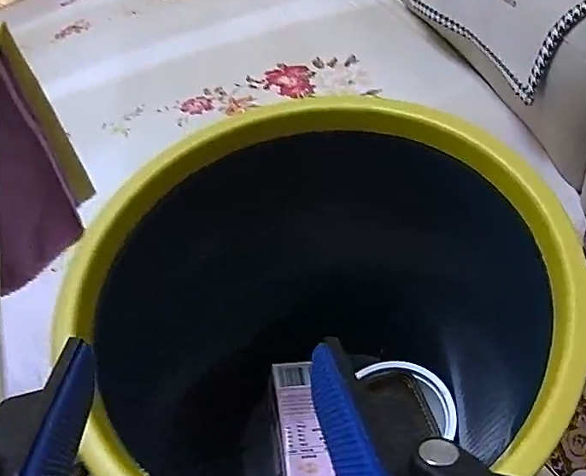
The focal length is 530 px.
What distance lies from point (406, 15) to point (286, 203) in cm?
108.9

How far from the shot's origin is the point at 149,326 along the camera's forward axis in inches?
10.59

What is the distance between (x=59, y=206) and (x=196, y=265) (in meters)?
0.311

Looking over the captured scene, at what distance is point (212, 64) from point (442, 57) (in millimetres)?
542

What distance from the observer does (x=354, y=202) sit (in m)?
0.299

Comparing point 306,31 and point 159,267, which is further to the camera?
point 306,31

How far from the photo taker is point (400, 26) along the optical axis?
3.853ft

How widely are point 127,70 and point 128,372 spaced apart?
119.3 centimetres

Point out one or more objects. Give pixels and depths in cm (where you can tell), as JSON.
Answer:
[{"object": "white-rimmed lid", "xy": [437, 390]}, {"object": "pink box", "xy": [305, 458], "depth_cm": 32.2}, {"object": "yellow-rimmed dark bin", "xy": [574, 279], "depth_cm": 18.9}]

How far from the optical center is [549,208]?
0.211 meters

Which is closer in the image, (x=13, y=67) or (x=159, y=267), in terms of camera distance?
(x=159, y=267)

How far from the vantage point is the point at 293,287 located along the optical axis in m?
0.339

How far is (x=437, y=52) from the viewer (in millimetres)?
1087

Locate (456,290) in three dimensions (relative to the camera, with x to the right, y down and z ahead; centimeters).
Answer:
(9.6, 3.0, 29.4)

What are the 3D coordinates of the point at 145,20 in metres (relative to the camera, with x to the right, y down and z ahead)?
(-0.429, -0.662, 1.449)

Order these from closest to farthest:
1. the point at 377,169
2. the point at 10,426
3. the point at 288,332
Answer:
the point at 10,426, the point at 377,169, the point at 288,332

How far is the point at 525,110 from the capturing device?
0.822 metres

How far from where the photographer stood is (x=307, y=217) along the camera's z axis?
1.004ft
